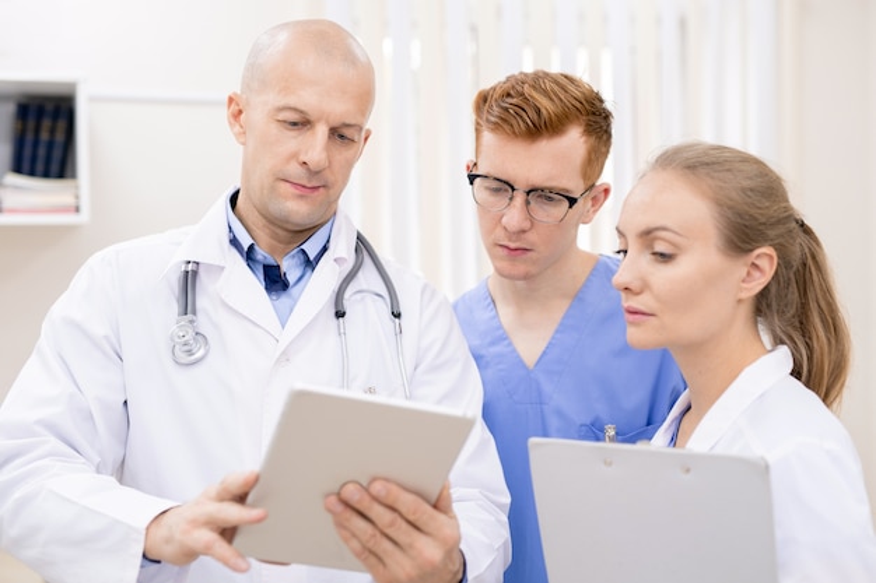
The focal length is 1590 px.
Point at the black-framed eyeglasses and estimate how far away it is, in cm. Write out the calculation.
Pixel: (535, 197)
Opposite edges: (472, 189), (571, 207)
Span in the image = √((571 − 472)² + (207 − 189)²) = 101 px
Physical span ≈ 12.4 cm
Depth = focal length × physical span ÷ span in the image = 1590 × 12.4 ÷ 101 = 195.2 cm
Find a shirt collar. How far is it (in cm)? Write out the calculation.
Pixel: (251, 245)
Opposite edges: (228, 227), (326, 246)
Span in the image = √((326 − 228)² + (246 − 227)²) = 100 px
Physical span ≈ 11.6 cm
Depth = focal length × physical span ÷ span in the image = 1590 × 11.6 ÷ 100 = 184.4 cm
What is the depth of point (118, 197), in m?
2.66
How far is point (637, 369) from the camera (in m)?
2.02
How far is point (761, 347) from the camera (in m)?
1.69
